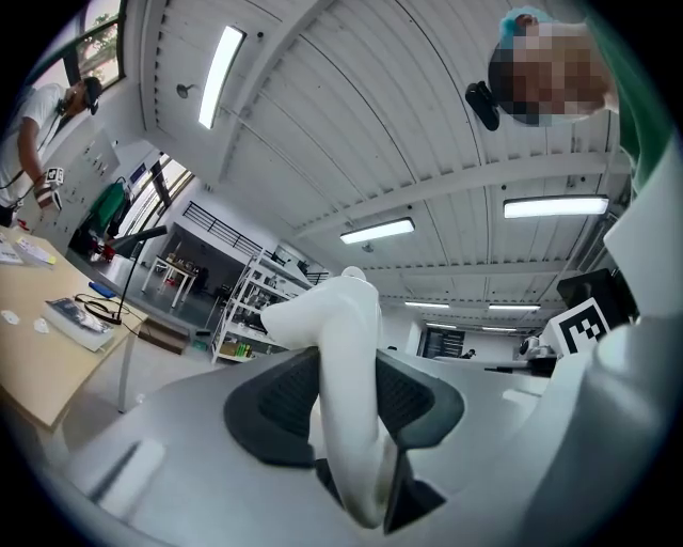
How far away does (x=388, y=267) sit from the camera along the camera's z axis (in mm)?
3730

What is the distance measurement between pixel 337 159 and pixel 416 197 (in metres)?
1.00

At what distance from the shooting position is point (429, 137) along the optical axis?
3.606 ft

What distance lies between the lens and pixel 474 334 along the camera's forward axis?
466.0cm

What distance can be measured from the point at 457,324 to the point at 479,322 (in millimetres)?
826

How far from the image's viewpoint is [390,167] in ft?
5.09

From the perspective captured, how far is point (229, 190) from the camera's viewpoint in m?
2.48

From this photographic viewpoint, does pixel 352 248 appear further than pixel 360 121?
Yes

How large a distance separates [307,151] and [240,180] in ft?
5.34

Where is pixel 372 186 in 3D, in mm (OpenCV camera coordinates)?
(423, -1061, 1871)

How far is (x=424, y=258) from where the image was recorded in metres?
2.88

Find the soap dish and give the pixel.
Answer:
(344, 354)

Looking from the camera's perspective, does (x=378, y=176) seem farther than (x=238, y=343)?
No

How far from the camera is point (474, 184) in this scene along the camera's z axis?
1145 mm

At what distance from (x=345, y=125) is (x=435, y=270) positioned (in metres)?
2.87

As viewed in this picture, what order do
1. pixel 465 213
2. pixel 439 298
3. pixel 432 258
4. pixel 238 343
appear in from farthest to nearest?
pixel 439 298, pixel 432 258, pixel 238 343, pixel 465 213

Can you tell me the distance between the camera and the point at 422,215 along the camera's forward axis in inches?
79.02

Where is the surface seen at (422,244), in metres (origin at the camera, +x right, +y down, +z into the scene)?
(1.411, -0.446, 2.545)
